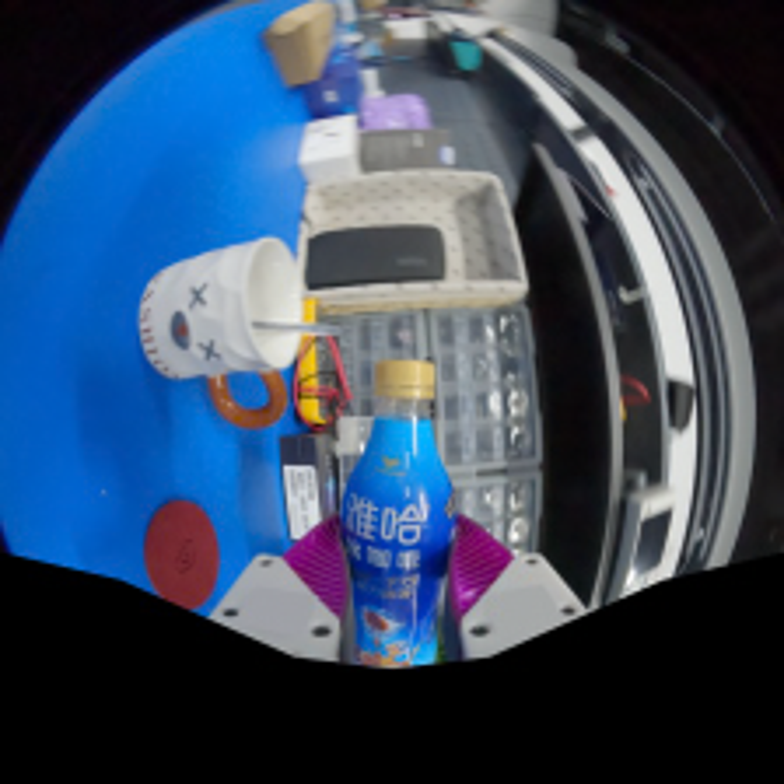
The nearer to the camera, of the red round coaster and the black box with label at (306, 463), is the red round coaster.
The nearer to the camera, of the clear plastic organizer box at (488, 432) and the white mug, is the white mug.
